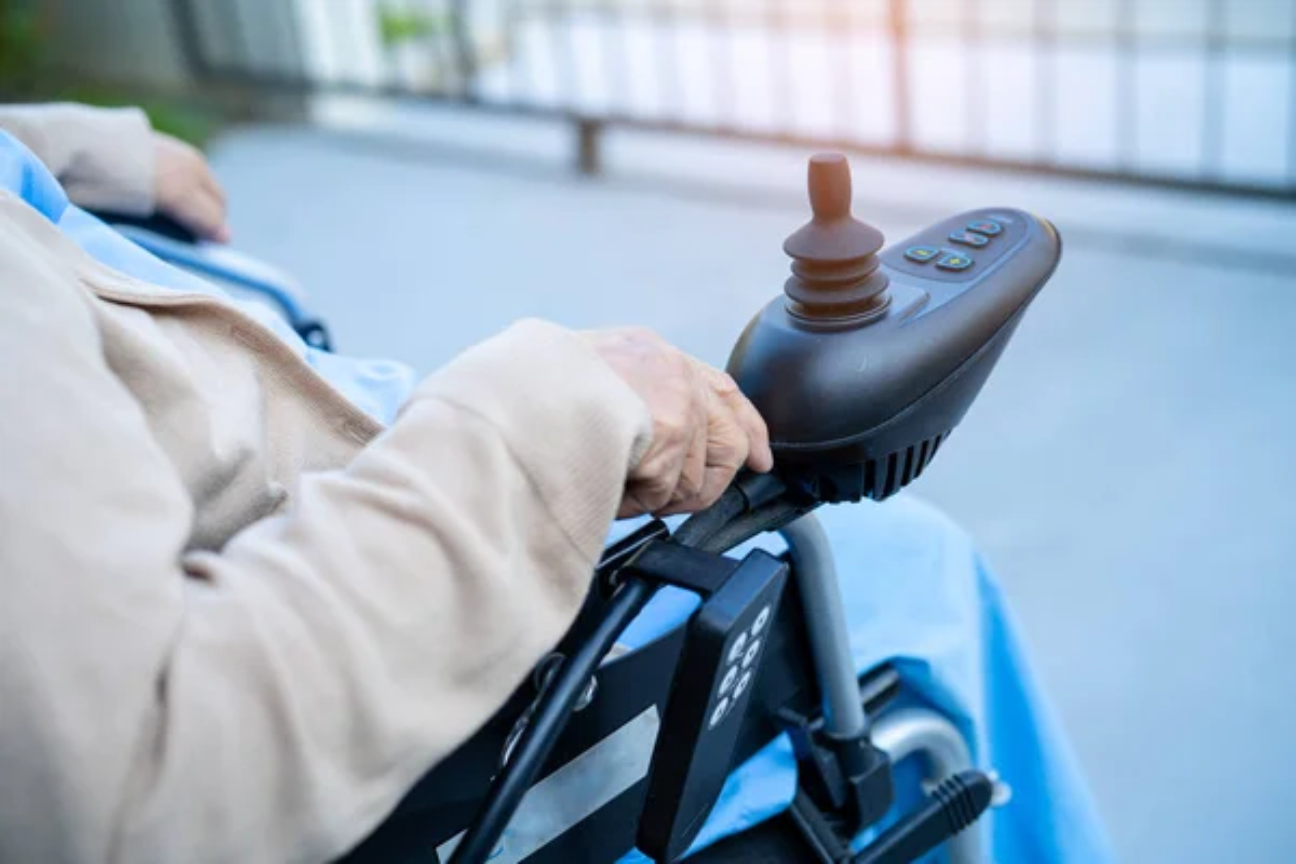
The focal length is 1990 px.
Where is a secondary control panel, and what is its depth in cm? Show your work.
Position in the image: (960, 247)
Opposite edges: (886, 264), (1024, 227)
Size in pixels = √((1024 − 886)² + (264 − 227)²) = 143 px
Physical size ≈ 5.8 cm
Distance from the camera = focal length × physical size / size in pixels = 1990 × 5.8 / 143 = 80.7 cm
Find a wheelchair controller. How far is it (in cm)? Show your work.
Position in the image: (884, 335)
Opposite edges: (780, 474), (992, 210)
Size in pixels = √((992 − 780)² + (474 − 210)²) = 339 px
Physical size ≈ 12.7 cm
Distance from the camera = focal length × physical size / size in pixels = 1990 × 12.7 / 339 = 74.6 cm
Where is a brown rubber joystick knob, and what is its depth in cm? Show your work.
Position in the image: (834, 253)
Opposite edges: (826, 154), (841, 322)
Size in pixels = √((841 − 826)² + (322 − 154)²) = 169 px
Physical size ≈ 6.3 cm
Distance from the camera = focal length × physical size / size in pixels = 1990 × 6.3 / 169 = 74.2 cm
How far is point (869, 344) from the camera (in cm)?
74.2
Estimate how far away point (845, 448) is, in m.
0.74
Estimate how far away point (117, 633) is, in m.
0.61
